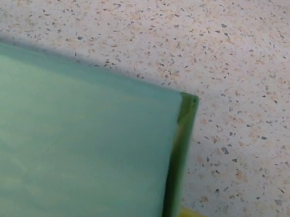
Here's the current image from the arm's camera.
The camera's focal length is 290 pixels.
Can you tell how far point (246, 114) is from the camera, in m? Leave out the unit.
0.183
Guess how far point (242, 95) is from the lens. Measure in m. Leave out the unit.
0.190
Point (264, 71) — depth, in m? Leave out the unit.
0.204
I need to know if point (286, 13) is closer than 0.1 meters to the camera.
no
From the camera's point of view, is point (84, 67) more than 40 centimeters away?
no
